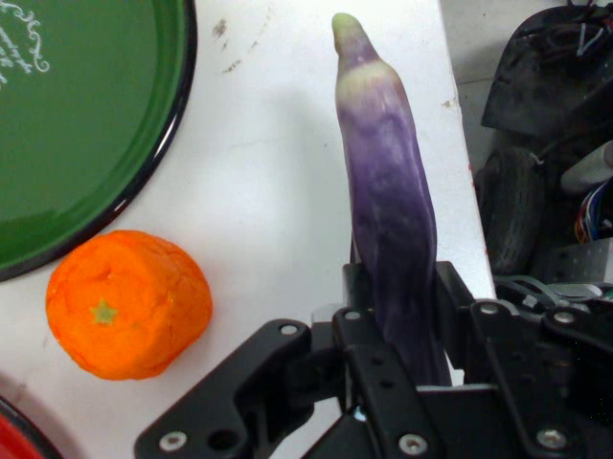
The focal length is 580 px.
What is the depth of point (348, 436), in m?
0.105
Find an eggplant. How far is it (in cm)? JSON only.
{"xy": [388, 202], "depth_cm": 18.7}
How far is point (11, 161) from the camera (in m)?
0.284
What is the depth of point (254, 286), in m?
0.272
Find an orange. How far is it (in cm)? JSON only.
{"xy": [127, 304], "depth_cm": 22.5}
